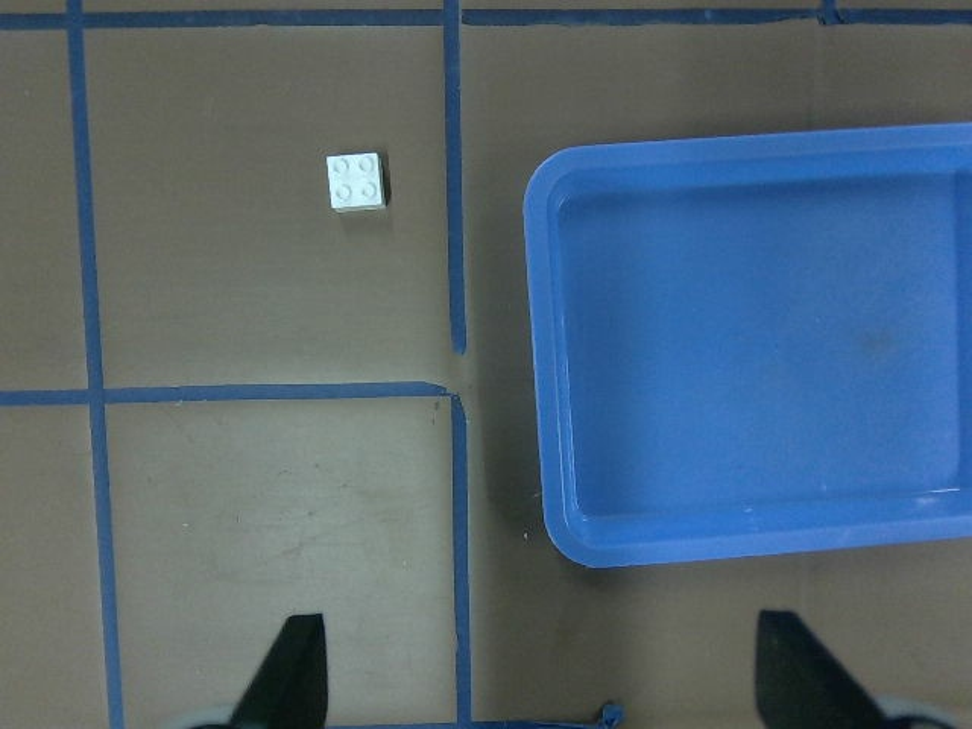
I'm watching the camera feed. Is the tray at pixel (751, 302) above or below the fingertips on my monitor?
above

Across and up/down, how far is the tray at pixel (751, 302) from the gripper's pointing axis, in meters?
right by 0.160 / up by 0.065

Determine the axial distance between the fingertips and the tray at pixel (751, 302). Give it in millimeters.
322

